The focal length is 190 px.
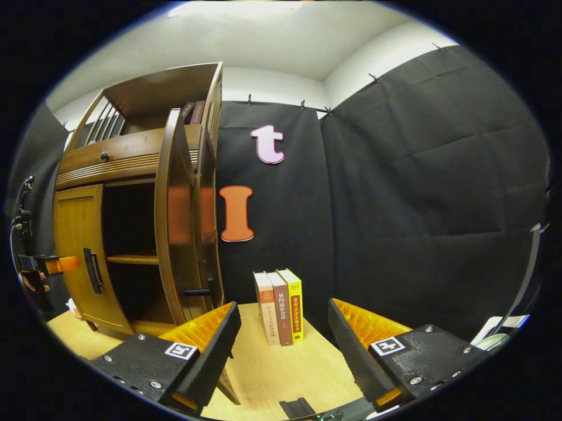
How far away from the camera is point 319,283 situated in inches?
39.63

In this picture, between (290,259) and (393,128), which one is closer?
(393,128)

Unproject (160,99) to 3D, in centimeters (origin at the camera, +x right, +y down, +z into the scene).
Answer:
(-58.9, -62.7, 61.4)

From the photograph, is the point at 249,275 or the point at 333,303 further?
the point at 249,275

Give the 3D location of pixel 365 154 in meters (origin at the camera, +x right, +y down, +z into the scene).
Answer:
(0.453, -0.346, 0.888)

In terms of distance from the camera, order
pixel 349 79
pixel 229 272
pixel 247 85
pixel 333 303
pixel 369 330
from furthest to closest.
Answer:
pixel 247 85 > pixel 349 79 > pixel 229 272 > pixel 333 303 > pixel 369 330

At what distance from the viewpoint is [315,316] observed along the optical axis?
97.0cm

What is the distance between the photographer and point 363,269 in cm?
84.2

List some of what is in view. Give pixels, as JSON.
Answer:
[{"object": "tabletop", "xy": [285, 373]}]

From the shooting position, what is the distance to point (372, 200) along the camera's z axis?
0.836m

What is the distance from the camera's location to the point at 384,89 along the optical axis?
66.9 cm

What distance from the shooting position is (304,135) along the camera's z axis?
115.3cm

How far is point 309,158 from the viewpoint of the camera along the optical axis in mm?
1123

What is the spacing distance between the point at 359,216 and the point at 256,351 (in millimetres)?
846

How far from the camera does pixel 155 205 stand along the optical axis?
12.8cm

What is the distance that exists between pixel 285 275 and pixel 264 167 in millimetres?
714

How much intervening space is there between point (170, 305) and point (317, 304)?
3.520 feet

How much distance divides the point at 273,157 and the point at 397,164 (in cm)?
68.7
